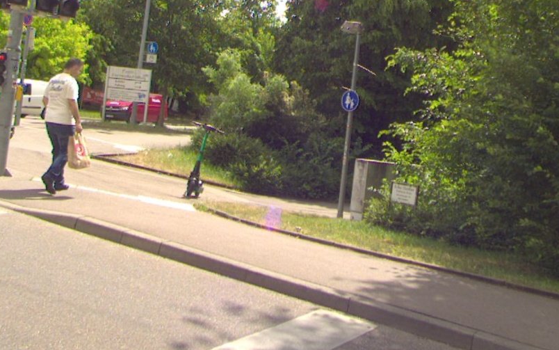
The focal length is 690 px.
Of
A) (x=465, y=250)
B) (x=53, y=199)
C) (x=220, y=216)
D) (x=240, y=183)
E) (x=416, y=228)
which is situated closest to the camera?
(x=53, y=199)

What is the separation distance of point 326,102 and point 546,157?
17.6m

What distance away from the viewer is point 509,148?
8.12 m

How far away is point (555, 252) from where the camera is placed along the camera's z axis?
7845 millimetres

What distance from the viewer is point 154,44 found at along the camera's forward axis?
24967 millimetres

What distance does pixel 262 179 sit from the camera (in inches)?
745

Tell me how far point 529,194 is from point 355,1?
16677 millimetres

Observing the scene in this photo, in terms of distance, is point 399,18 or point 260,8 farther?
point 260,8

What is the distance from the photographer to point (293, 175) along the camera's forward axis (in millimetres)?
19730

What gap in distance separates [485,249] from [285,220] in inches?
127

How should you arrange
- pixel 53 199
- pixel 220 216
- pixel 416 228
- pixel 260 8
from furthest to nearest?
pixel 260 8 > pixel 416 228 > pixel 220 216 > pixel 53 199

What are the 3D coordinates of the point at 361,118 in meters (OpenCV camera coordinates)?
(2.87, -1.89, 23.63)

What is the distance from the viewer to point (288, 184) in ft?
64.1

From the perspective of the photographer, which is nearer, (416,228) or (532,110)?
(532,110)

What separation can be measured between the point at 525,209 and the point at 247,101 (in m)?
13.3

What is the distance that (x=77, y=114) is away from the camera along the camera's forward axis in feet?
28.9

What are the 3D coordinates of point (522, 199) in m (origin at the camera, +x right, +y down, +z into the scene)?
(2.86, 0.27, 8.08)

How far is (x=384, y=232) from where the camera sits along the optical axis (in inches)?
455

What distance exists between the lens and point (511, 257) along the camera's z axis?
387 inches

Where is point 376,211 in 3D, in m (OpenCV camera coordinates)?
(1.78, 0.63, 12.72)

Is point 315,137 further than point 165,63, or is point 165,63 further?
point 165,63

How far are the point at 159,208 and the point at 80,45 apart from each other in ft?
127

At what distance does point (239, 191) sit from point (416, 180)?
608cm
